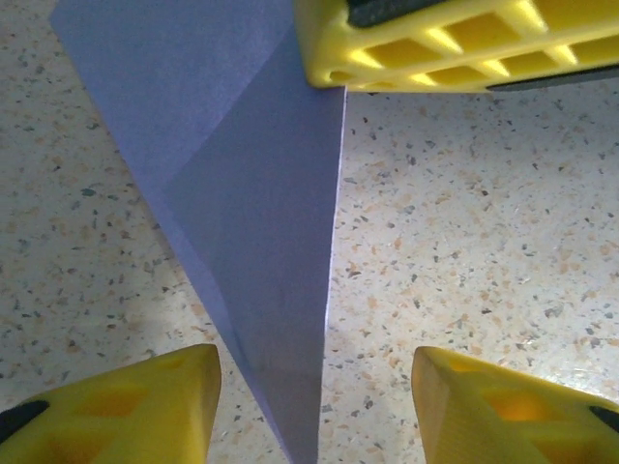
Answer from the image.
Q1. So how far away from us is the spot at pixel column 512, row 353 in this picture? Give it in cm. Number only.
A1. 11.7

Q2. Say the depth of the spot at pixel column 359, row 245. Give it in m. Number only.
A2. 0.126

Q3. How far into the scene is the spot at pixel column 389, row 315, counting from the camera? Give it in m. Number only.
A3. 0.120

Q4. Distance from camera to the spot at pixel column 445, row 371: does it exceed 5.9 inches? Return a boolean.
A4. false

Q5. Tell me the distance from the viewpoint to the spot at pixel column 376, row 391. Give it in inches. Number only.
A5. 4.5

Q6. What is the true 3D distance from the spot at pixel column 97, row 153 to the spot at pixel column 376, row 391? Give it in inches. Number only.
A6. 5.0

